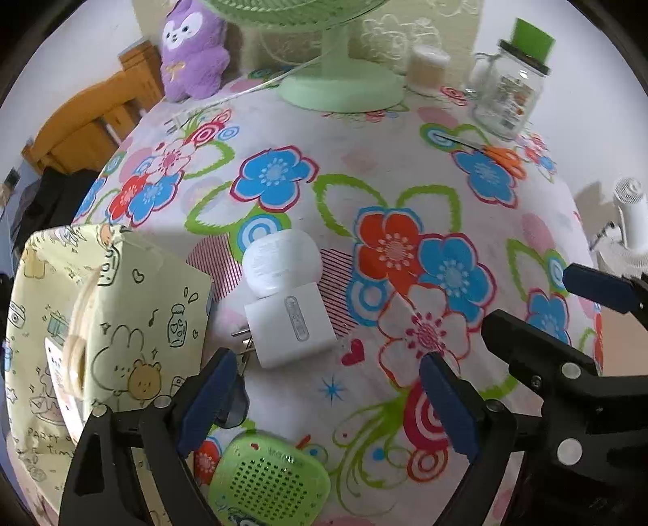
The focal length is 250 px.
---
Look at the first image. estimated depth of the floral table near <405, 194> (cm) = 19.6
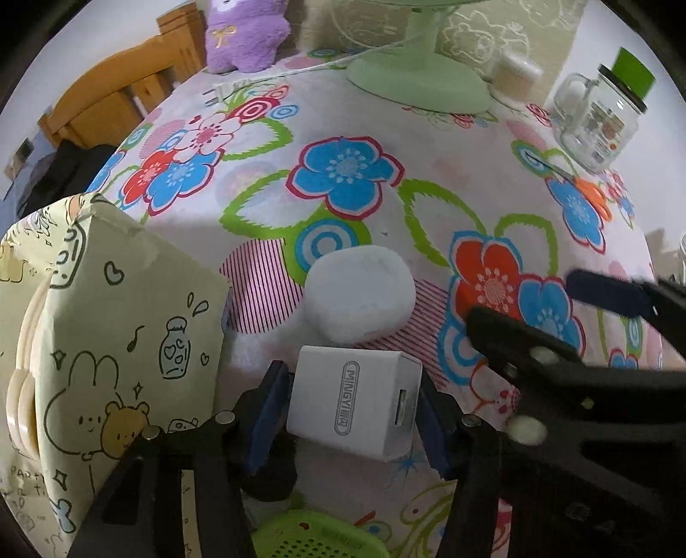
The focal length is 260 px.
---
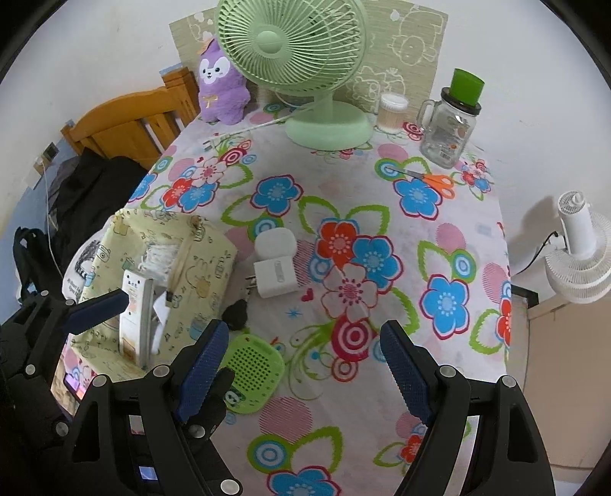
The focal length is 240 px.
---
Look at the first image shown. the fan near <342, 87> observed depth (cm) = 23.6
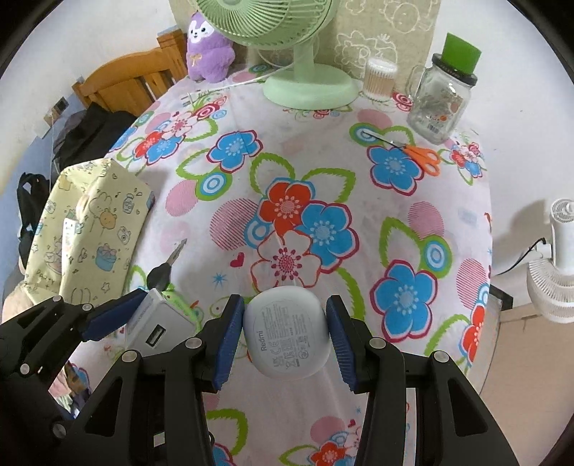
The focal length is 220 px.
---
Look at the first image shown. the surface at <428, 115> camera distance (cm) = 24.5
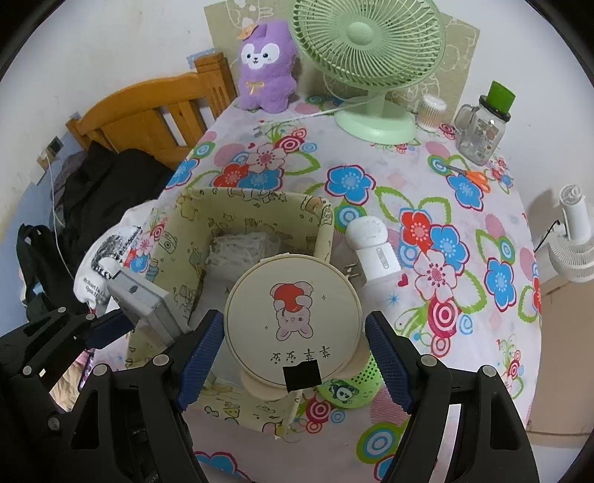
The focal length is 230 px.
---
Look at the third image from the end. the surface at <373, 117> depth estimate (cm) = 42.6
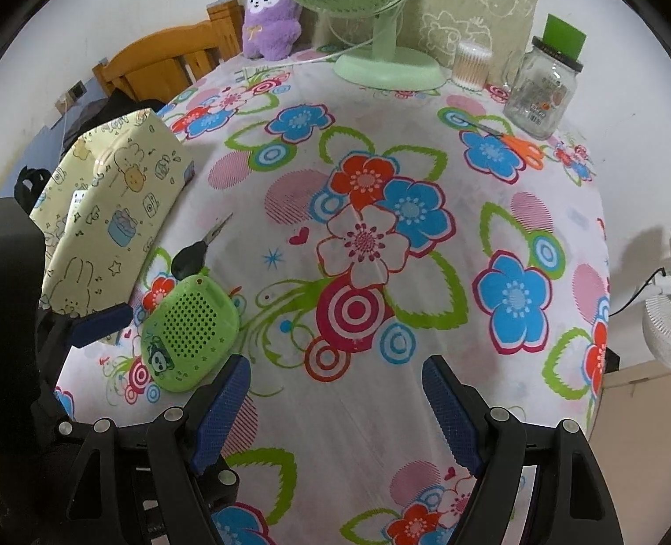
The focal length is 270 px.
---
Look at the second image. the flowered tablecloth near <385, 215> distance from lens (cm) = 15.5
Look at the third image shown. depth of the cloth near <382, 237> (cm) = 30.4
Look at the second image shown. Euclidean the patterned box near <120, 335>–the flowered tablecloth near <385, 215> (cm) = 15.0
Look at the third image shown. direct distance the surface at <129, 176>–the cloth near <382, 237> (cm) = 95.1
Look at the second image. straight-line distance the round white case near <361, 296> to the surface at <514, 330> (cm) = 6.7
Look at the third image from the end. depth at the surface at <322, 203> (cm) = 24.3
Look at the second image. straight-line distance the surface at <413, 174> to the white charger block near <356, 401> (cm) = 15.4
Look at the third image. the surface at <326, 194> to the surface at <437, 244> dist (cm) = 17.7
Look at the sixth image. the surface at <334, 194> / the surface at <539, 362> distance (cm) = 21.9
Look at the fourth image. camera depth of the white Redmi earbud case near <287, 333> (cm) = 10.2
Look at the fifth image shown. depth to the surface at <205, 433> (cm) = 19.6
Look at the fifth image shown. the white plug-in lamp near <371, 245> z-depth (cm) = 26.2
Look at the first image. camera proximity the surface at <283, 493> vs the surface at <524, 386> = surface at <283, 493>
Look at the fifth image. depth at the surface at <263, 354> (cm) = 10.7
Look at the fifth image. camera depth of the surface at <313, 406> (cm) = 20.9
